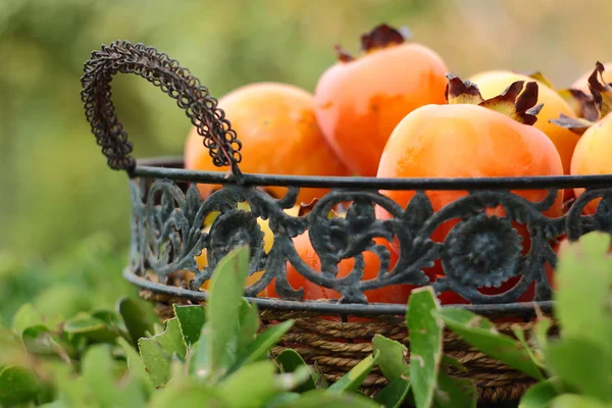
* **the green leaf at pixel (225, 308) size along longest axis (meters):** 0.04
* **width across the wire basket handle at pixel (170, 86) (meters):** 0.07
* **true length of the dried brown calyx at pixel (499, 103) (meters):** 0.04
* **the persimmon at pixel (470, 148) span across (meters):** 0.07
